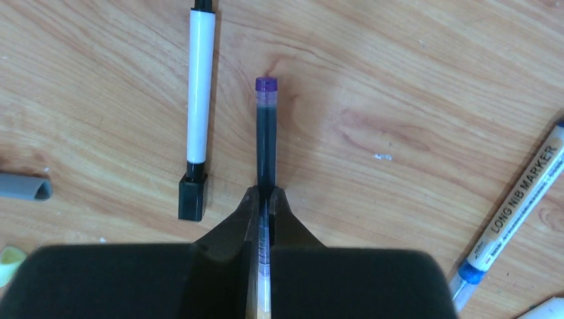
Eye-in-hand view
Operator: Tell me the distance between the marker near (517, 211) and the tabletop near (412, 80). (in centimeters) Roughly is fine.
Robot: approx. 9 centimeters
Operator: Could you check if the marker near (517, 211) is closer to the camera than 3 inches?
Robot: no
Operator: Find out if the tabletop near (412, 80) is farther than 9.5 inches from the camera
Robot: no
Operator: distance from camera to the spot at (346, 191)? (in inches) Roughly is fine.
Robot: approx. 6 inches
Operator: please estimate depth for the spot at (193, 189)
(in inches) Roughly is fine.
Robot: approx. 6 inches
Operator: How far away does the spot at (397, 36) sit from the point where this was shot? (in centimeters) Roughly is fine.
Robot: approx. 12 centimeters
